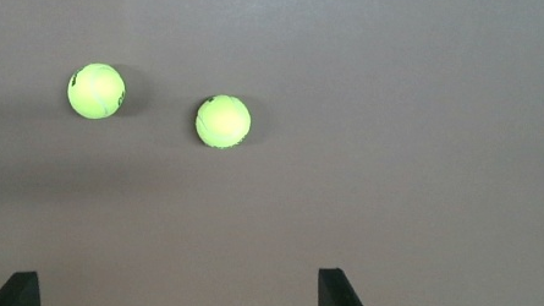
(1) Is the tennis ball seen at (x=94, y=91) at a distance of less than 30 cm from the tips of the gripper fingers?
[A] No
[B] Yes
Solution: [A] No
